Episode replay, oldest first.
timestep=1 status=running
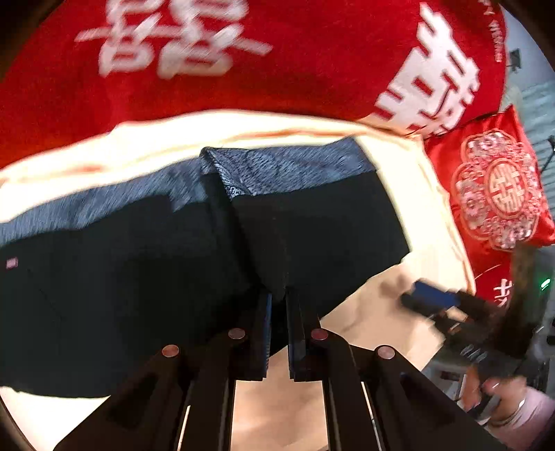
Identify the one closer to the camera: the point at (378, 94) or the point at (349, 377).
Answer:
The point at (349, 377)
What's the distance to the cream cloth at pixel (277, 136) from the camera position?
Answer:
9.7 inches
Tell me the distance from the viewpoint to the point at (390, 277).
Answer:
10.4 inches
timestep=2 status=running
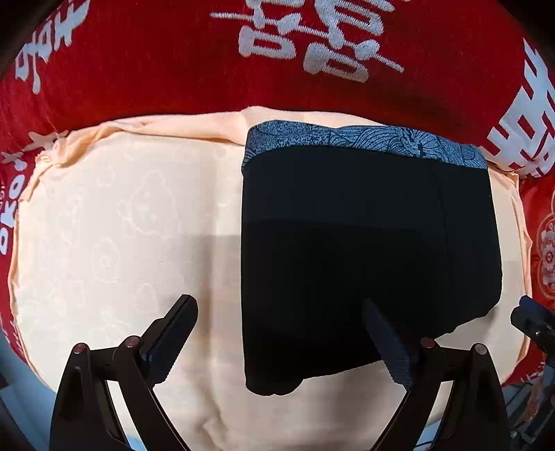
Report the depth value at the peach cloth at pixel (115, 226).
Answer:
7.6 inches
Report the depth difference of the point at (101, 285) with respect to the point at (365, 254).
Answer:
1.6 inches
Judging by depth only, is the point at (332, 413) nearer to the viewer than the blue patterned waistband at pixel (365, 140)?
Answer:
Nope
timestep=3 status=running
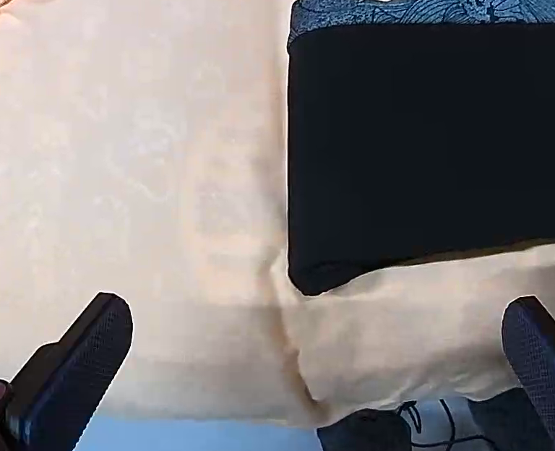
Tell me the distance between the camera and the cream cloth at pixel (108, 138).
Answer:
15.2 inches
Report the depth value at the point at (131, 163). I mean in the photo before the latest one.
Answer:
8.2 inches
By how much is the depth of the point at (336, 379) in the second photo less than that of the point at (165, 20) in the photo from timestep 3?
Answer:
9.0 inches
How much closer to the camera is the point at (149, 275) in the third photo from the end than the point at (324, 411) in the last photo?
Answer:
9.6 inches
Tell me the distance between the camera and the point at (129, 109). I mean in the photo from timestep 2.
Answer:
7.5 inches
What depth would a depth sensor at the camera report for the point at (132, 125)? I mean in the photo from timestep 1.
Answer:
6.6 inches
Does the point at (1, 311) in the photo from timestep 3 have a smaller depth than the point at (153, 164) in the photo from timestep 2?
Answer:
Nope
